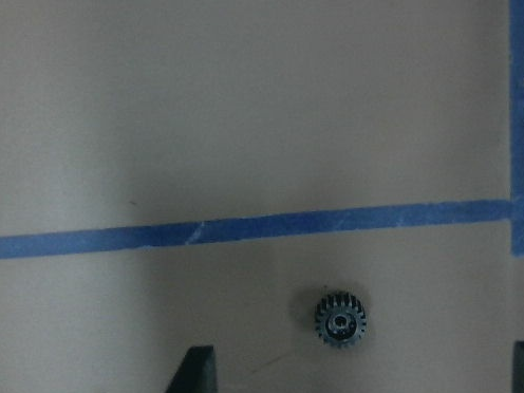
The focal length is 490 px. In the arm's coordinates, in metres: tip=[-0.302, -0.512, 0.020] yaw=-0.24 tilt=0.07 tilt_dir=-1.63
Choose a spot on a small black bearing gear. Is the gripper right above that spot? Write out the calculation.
Small black bearing gear: pixel (339, 312)
Going straight down, the gripper lands at: (353, 310)
Offset right in the image ≈ -0.005 m
Offset up in the image ≈ -0.001 m
Image right, in the arm's axes = (cos(yaw), sin(yaw)) = (cos(-0.24), sin(-0.24)) = (0.971, -0.238)
Image up, in the arm's axes = (-sin(yaw), cos(yaw)) = (0.238, 0.971)
Move = offset right × image right + offset up × image up = -0.005 × (0.971, -0.238) + (-0.001) × (0.238, 0.971) = (-0.005, 0.000) m
Target = tip + move = (-0.302, -0.512) + (-0.005, 0.000) = (-0.307, -0.512) m
Distance to move = √((-0.005)² + 0.000²) = 0.005 m
Lined up (within 0.02 m)? 0.005 < 0.02, so yes
